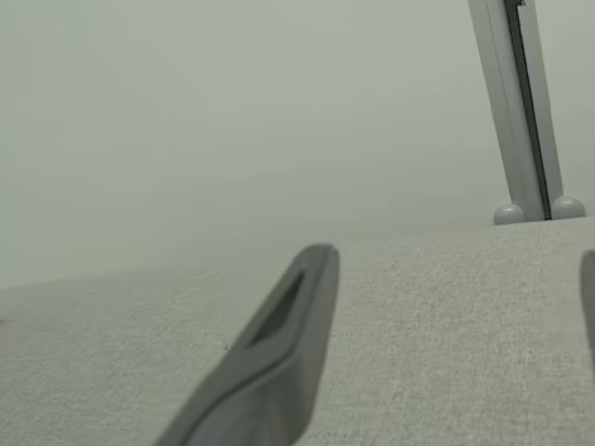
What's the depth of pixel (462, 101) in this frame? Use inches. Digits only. 26.6
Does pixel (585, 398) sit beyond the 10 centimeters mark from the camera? yes
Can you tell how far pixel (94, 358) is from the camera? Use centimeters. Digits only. 44.2
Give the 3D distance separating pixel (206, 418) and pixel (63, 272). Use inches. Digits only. 42.4
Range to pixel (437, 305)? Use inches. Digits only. 13.8
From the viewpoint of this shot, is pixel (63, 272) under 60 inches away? yes
